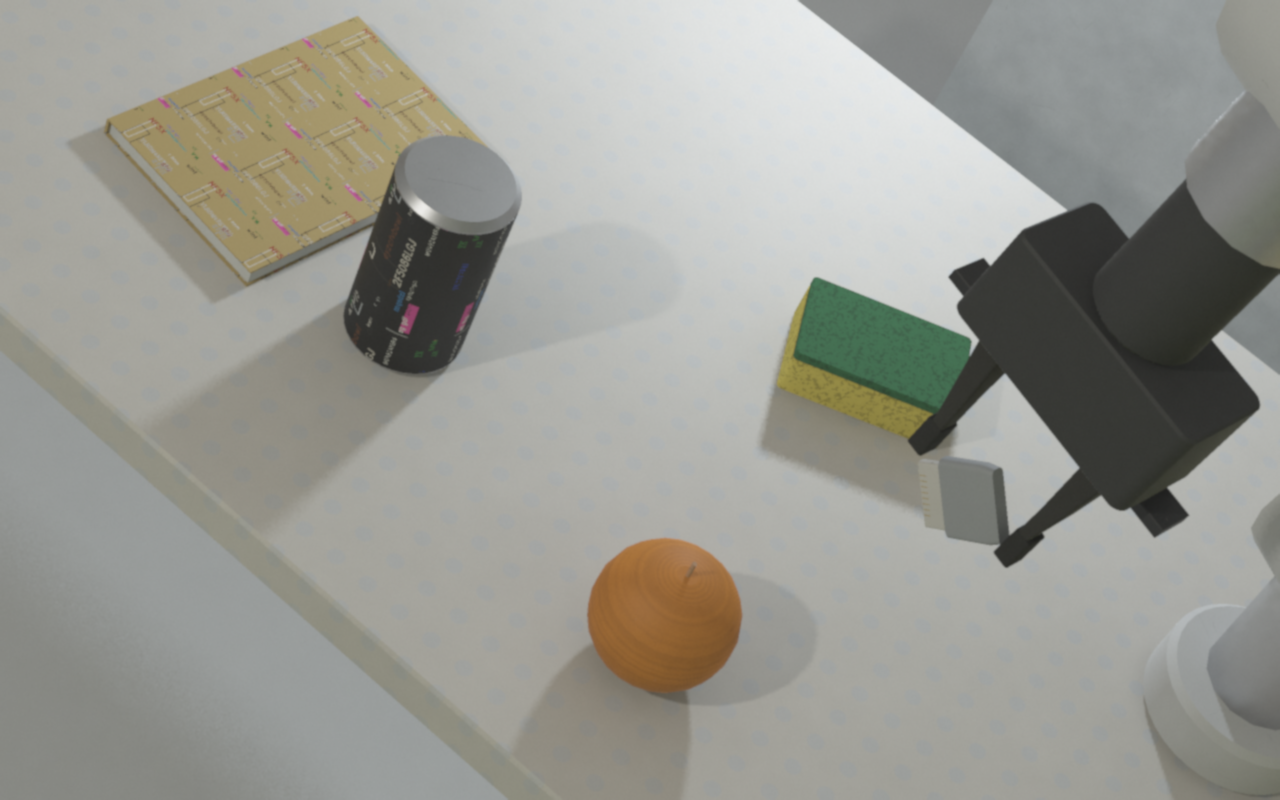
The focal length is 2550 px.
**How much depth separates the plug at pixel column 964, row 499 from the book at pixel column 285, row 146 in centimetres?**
36 cm.

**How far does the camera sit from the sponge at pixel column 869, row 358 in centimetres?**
142 cm.

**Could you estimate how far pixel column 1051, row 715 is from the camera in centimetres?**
134 cm.

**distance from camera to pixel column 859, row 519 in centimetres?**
139 cm.

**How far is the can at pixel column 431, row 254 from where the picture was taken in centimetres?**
127 cm.

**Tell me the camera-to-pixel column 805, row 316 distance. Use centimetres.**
142 cm.

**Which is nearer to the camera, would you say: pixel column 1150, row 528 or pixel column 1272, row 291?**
Pixel column 1150, row 528.

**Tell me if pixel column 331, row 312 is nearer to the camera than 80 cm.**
No.

